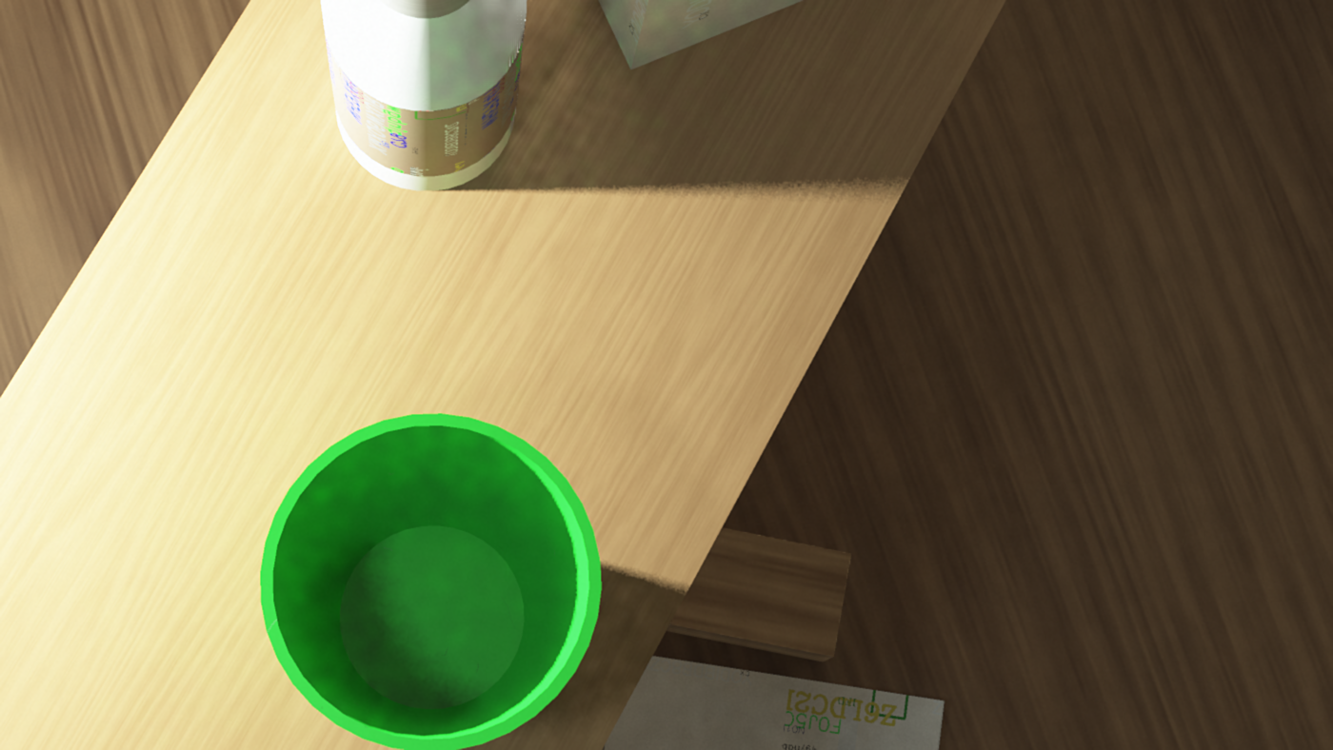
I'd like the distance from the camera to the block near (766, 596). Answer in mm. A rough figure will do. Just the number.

1077

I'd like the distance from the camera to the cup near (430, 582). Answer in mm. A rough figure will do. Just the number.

637

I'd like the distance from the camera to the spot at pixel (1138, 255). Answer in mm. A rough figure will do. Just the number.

1163

